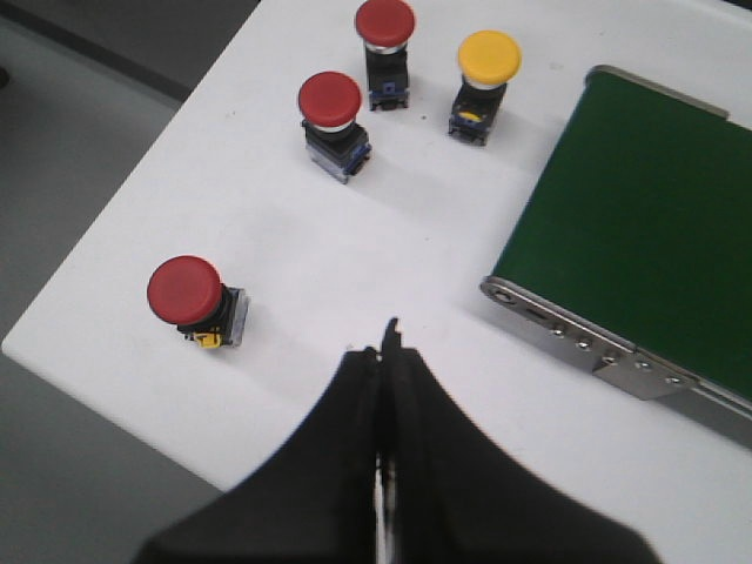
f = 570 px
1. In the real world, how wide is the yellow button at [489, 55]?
3.7 centimetres wide.
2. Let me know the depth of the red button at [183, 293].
Approximately 30.3 centimetres.
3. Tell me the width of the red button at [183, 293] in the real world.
It measures about 3.7 centimetres.
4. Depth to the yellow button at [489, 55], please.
Depth: 34.9 centimetres.
